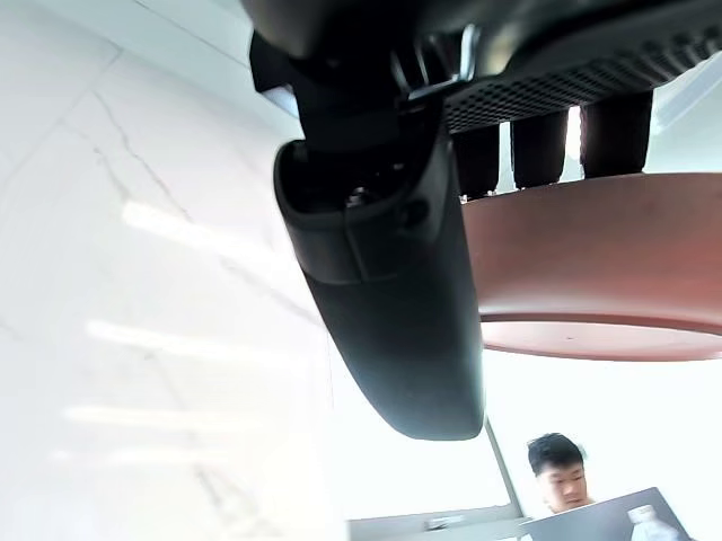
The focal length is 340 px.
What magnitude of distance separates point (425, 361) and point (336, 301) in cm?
2.4

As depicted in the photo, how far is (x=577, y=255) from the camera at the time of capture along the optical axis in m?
0.079

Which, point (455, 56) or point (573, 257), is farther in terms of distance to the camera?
point (573, 257)

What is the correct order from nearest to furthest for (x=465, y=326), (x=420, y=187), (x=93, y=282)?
(x=420, y=187)
(x=465, y=326)
(x=93, y=282)

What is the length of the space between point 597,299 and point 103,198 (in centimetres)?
74.1

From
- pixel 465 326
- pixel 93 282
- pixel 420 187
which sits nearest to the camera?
pixel 420 187

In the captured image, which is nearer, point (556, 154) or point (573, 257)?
point (573, 257)

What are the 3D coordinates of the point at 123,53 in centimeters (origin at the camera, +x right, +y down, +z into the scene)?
(-56.2, -50.9, 77.1)

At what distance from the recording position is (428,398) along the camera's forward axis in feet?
0.267

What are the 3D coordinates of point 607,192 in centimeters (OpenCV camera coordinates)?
(5.5, -1.9, 7.9)

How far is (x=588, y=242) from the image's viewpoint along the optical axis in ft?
0.257

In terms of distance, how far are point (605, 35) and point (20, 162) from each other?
29.97 inches

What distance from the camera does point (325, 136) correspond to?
0.050 metres

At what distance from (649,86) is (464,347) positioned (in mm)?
64

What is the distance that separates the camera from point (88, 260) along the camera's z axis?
1.733ft

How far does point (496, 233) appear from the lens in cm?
9.0

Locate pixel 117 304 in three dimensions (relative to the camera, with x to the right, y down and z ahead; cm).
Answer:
(-38.9, 4.6, 52.7)

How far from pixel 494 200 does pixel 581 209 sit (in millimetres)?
21

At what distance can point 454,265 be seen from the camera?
5.7 cm

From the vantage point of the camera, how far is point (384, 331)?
6.5 cm

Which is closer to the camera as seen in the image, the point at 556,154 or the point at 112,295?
the point at 556,154

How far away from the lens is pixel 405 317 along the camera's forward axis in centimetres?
6.1
